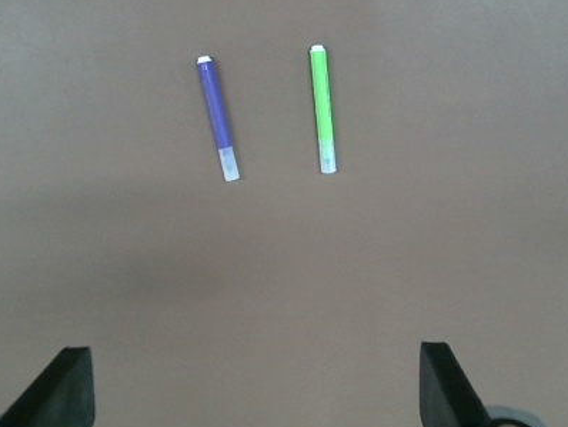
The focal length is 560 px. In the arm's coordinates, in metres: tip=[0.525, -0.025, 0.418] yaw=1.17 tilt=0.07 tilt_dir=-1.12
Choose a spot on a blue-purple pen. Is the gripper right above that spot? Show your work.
Blue-purple pen: pixel (206, 64)
Where the gripper would land: (303, 147)
Error right in the picture ≈ -0.100 m
Error up in the picture ≈ 0.089 m
Picture right, in the arm's axes = (cos(yaw), sin(yaw)) = (cos(1.17), sin(1.17)) = (0.390, 0.921)
Picture up, in the arm's axes = (-sin(yaw), cos(yaw)) = (-0.921, 0.390)
Move = error right × picture right + error up × picture up = -0.100 × (0.390, 0.921) + 0.089 × (-0.921, 0.390) = (-0.121, -0.057) m
Goal = tip + move = (0.525, -0.025) + (-0.121, -0.057) = (0.404, -0.082) m
Distance to move = √((-0.121)² + (-0.057)²) = 0.134 m
Lined up (within 0.02 m)? 0.134 ≥ 0.02, so no
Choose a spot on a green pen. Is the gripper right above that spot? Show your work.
Green pen: pixel (316, 54)
Where the gripper would land: (303, 147)
Error right in the picture ≈ 0.014 m
Error up in the picture ≈ 0.097 m
Picture right, in the arm's axes = (cos(yaw), sin(yaw)) = (cos(1.17), sin(1.17)) = (0.390, 0.921)
Picture up, in the arm's axes = (-sin(yaw), cos(yaw)) = (-0.921, 0.390)
Move = error right × picture right + error up × picture up = 0.014 × (0.390, 0.921) + 0.097 × (-0.921, 0.390) = (-0.084, 0.051) m
Goal = tip + move = (0.525, -0.025) + (-0.084, 0.051) = (0.441, 0.026) m
Distance to move = √((-0.084)² + 0.051²) = 0.098 m
Lined up (within 0.02 m)? 0.098 ≥ 0.02, so no
